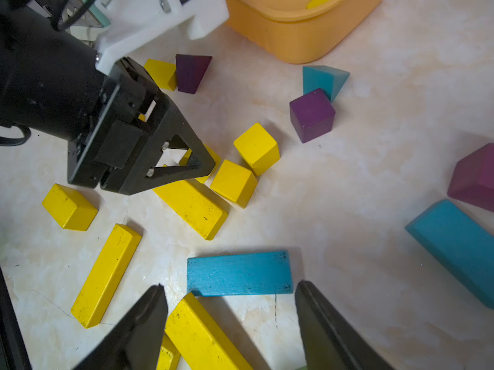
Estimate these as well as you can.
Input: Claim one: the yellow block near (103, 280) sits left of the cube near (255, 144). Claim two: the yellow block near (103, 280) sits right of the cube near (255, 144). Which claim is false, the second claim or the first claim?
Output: the second claim
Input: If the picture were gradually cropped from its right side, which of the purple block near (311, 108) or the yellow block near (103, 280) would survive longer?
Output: the yellow block
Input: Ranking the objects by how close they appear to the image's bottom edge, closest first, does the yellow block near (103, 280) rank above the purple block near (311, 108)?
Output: yes
